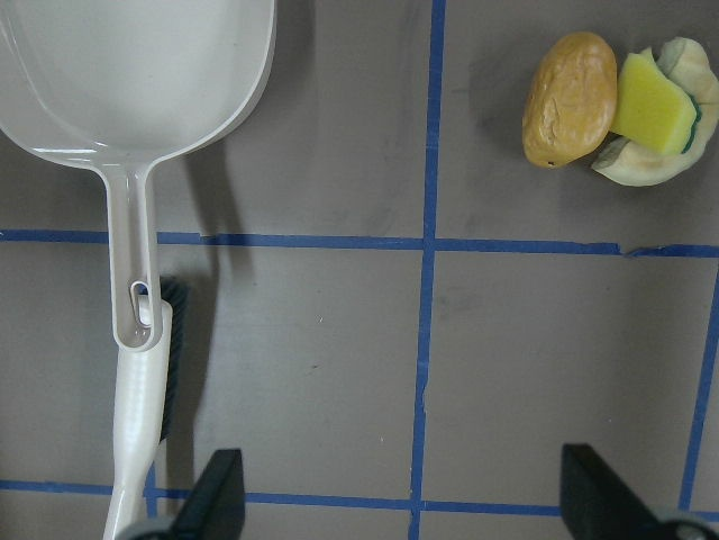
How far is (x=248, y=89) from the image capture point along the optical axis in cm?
40.1

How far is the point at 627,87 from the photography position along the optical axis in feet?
1.20

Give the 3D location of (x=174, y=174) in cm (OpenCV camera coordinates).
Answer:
(-15.1, -7.9, 42.3)

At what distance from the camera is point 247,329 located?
445 millimetres

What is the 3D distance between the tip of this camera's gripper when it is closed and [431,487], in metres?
0.34

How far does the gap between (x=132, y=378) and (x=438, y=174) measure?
28.4 cm

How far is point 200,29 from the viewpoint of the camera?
0.40 metres

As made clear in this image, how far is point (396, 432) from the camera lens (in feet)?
1.50

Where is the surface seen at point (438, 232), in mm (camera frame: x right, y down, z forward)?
(63, -32, 421)

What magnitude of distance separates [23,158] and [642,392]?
1.807ft

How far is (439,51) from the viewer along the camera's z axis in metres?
0.40

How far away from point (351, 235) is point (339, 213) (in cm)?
2.0

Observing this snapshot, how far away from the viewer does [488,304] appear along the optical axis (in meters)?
0.43

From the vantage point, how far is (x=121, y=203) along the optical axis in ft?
1.17

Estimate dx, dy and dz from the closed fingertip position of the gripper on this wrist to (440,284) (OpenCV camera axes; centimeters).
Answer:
(5.4, -4.8, 26.9)

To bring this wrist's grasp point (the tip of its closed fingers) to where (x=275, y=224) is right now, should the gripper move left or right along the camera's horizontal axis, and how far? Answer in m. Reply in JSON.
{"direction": "left", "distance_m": 0.082}

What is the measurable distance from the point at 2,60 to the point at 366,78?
0.945ft

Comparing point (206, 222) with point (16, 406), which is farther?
point (16, 406)

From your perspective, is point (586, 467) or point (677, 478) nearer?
point (586, 467)

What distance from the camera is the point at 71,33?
1.318ft

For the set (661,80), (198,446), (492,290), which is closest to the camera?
(661,80)

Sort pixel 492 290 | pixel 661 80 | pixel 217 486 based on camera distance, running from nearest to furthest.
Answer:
1. pixel 217 486
2. pixel 661 80
3. pixel 492 290

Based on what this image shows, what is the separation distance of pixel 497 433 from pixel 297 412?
0.575 feet

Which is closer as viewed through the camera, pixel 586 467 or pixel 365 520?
pixel 586 467

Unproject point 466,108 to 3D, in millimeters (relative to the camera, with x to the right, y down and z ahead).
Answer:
(82, -126, 402)

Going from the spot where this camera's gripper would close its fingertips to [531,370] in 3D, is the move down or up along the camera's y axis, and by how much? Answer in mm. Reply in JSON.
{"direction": "down", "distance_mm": 26}

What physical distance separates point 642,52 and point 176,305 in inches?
16.06
